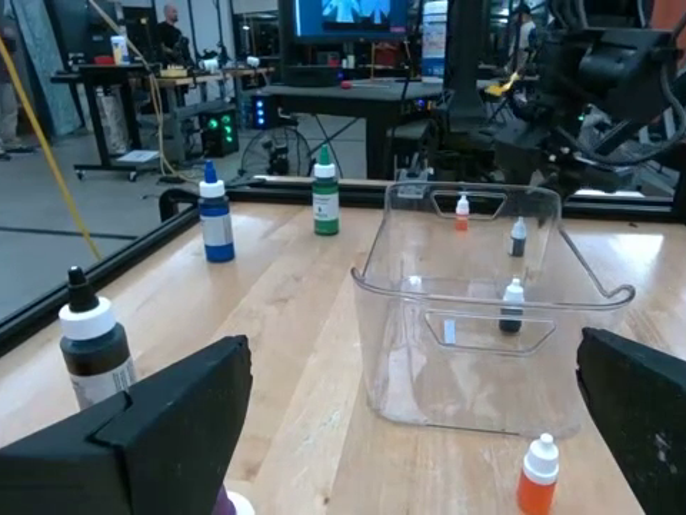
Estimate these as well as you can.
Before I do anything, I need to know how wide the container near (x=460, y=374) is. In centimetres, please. 14.1 centimetres
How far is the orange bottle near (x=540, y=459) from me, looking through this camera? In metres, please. The orange bottle near (x=540, y=459) sits about 0.233 metres away.
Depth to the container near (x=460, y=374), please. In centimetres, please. Estimated at 27.5 centimetres.
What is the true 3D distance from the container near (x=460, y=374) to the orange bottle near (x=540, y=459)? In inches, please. Looks like 2.5 inches.
